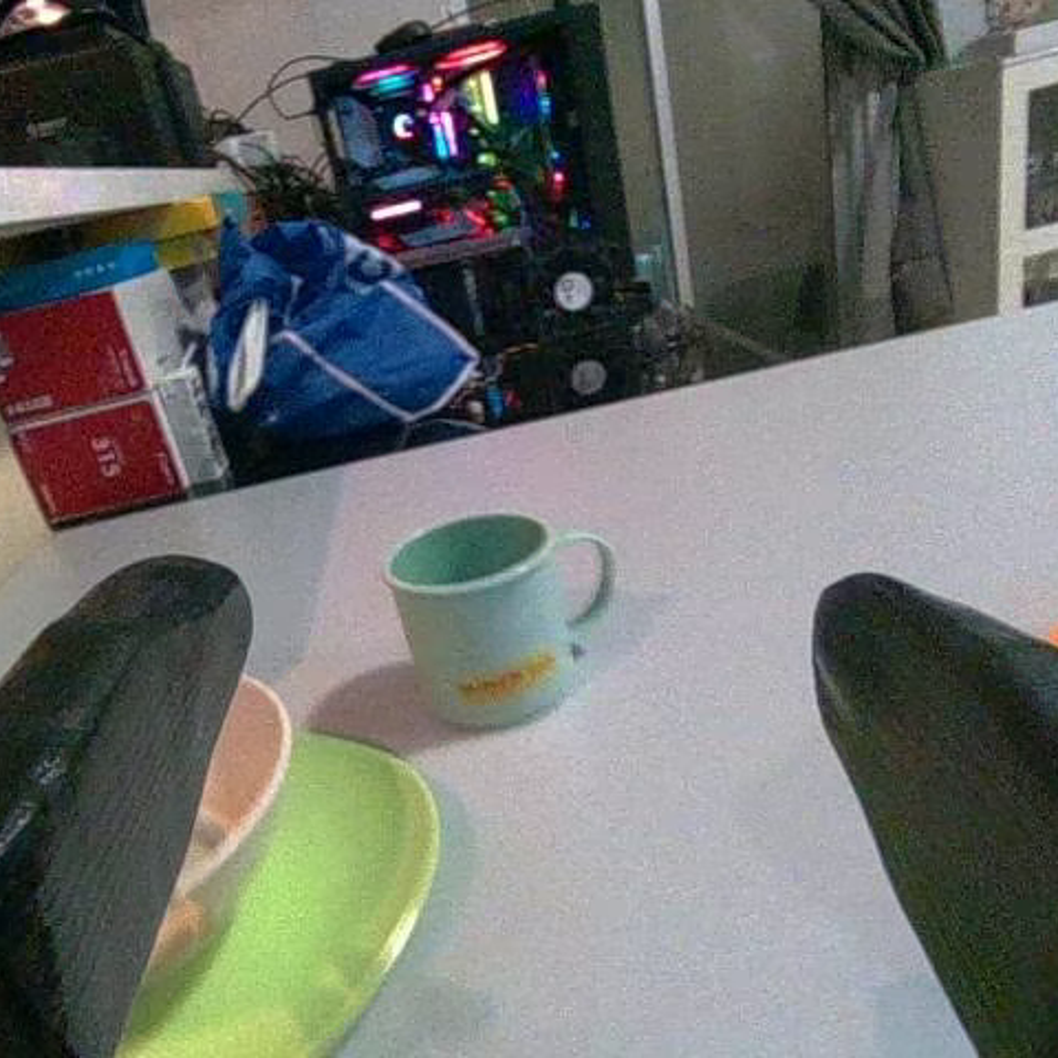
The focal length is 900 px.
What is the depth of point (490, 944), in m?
0.30
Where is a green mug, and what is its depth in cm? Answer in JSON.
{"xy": [497, 618], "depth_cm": 38.7}
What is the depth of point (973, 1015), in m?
0.07
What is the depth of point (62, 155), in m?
0.95
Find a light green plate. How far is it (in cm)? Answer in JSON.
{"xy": [318, 895], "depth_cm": 33.0}
